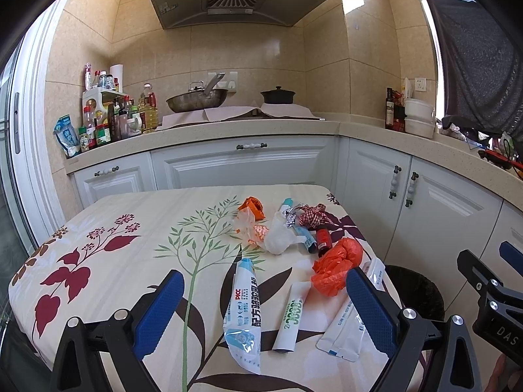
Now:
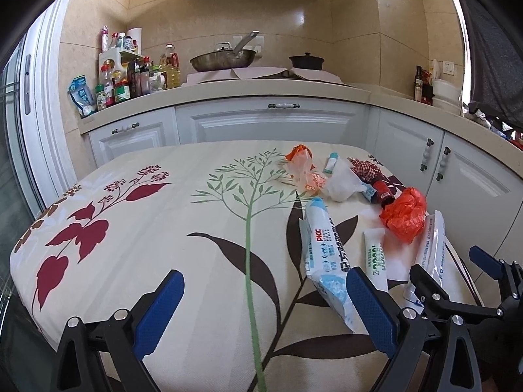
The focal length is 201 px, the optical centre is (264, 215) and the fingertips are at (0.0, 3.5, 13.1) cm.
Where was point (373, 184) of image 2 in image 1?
[317, 231]
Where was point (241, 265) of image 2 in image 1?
[183, 314]
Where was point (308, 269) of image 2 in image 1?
[225, 322]
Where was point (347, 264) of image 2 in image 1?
[258, 319]
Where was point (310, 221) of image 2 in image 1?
[235, 281]
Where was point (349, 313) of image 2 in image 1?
[254, 359]
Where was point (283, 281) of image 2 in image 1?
[210, 329]
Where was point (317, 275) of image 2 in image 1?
[228, 329]
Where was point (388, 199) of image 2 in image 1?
[324, 249]
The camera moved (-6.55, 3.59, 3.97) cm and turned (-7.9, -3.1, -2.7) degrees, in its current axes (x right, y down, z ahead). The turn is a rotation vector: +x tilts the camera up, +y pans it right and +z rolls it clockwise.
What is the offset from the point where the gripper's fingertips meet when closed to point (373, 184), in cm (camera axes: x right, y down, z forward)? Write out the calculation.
Match in image 1: (317, 231)
Lens distortion: too large to triangulate
Depth ≈ 28.4 cm
Right of the camera ≈ 17.4 cm
Down from the camera ≈ -5.0 cm
From the fingertips = (right, down, depth) - fingertips = (17.4, -5.0, 28.4) - (0.0, 3.5, 13.1) = (17.4, -8.5, 15.3) cm
Between the fingers? no
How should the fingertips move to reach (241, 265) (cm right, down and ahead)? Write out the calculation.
Match in image 1: (183, 314)
Lens distortion: too large to triangulate
Depth ≈ 17.1 cm
Right of the camera = (x - centre x) * depth / focal length = (241 - 264) * 17.1 / 201 = -2.0 cm
Down from the camera = (y - centre y) * depth / focal length = (265 - 215) * 17.1 / 201 = 4.3 cm
From the fingertips = (right, down, depth) - fingertips = (-2.0, 4.3, 17.1) - (0.0, 3.5, 13.1) = (-2.0, 0.8, 4.0) cm
Between the fingers? no
